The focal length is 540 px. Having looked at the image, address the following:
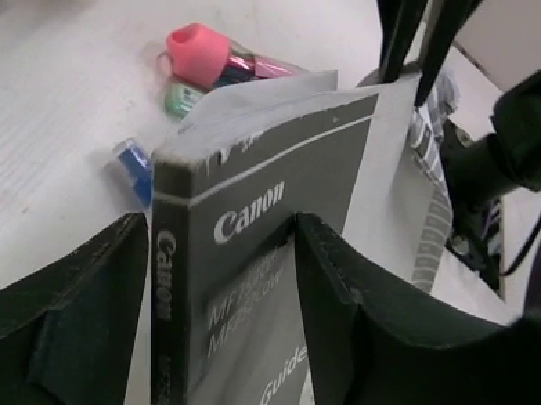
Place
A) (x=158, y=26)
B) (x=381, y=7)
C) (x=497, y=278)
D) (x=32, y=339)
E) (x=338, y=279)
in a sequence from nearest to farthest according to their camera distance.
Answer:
1. (x=32, y=339)
2. (x=338, y=279)
3. (x=381, y=7)
4. (x=158, y=26)
5. (x=497, y=278)

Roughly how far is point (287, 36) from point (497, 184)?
0.839ft

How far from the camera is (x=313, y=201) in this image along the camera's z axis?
155 mm

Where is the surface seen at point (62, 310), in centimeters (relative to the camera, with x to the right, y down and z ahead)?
(-3.2, 1.6, 8.2)

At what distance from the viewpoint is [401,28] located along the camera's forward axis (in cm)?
19.2

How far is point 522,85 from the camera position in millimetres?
520

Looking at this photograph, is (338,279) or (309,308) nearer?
(338,279)

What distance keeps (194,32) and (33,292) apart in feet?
1.09

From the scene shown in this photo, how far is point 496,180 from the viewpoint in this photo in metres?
0.55

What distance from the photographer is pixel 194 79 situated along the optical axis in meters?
0.40

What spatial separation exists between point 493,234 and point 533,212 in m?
0.14

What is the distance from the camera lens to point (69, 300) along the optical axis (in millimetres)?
86

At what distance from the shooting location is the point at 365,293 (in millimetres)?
89

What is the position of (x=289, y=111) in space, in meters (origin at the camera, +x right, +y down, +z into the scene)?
(0.005, -0.023, 0.137)

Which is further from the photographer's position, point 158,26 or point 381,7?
point 158,26

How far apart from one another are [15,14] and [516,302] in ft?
1.73

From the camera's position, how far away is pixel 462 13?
190 mm

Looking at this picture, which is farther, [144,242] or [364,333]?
[144,242]

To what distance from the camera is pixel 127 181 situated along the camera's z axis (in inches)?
13.38

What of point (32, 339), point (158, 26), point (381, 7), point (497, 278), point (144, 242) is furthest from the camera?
point (497, 278)

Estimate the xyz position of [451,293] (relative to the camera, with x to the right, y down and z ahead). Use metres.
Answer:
(0.163, 0.081, 0.504)

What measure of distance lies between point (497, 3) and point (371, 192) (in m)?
0.68

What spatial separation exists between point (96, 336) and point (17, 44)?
29.6 cm
